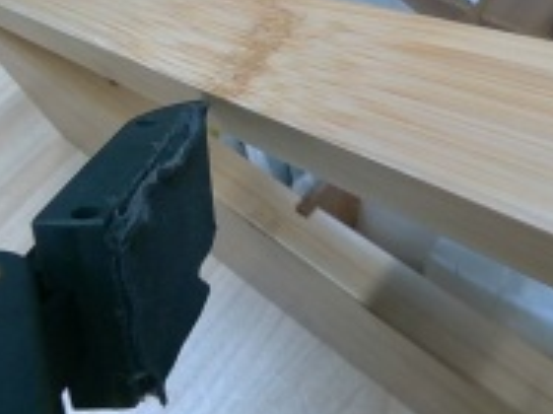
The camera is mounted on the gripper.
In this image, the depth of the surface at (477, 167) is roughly 3.0 inches.
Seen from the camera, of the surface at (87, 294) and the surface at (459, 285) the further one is the surface at (459, 285).
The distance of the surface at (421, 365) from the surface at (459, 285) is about 0.8 inches.
